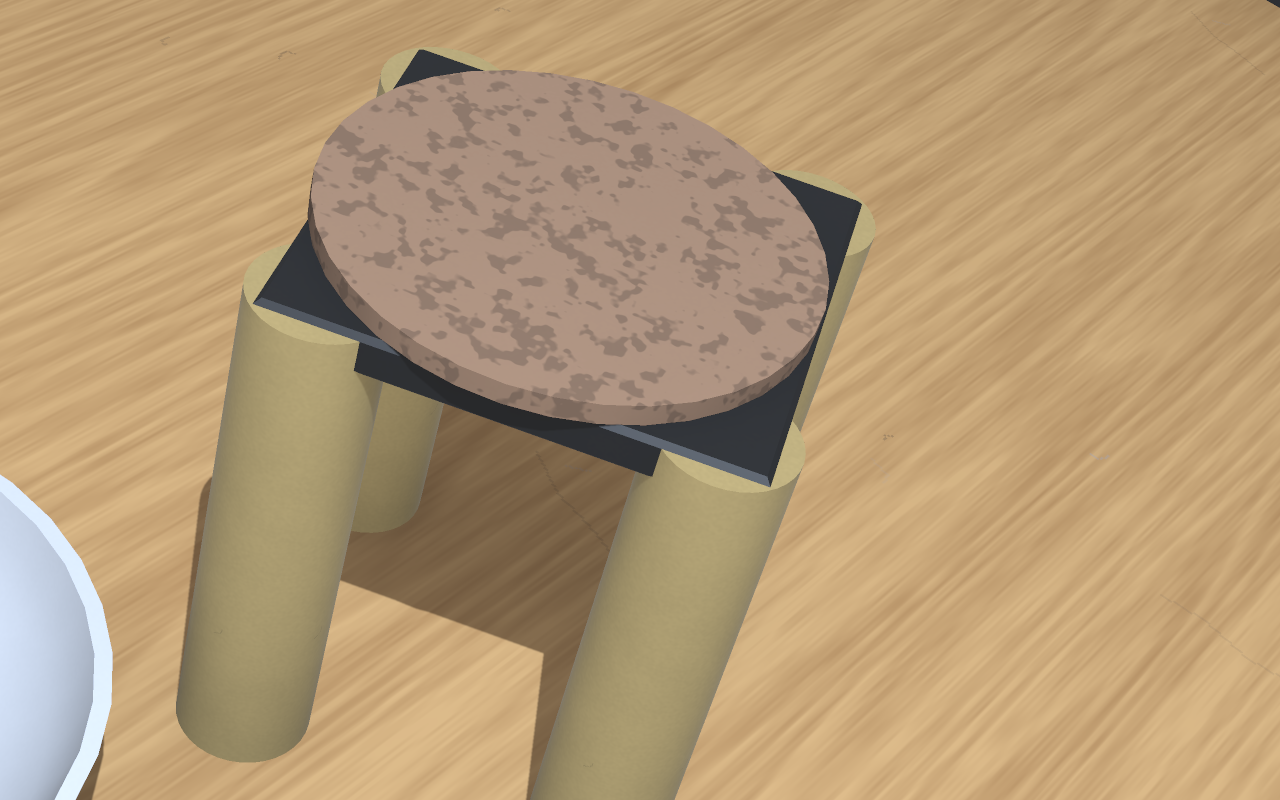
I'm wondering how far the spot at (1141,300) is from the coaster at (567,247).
Roughly 0.256 m in a straight line.
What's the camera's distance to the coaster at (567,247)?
I'd say 0.383 m.
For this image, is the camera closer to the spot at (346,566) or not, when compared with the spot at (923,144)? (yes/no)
Yes
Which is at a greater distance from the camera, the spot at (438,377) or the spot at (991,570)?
The farther one is the spot at (991,570).
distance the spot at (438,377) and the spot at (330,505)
I get 0.037 m.
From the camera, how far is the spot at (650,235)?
I'd say 0.391 m.
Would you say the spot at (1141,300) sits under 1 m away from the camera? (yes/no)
Yes
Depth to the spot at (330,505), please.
Around 0.386 m.
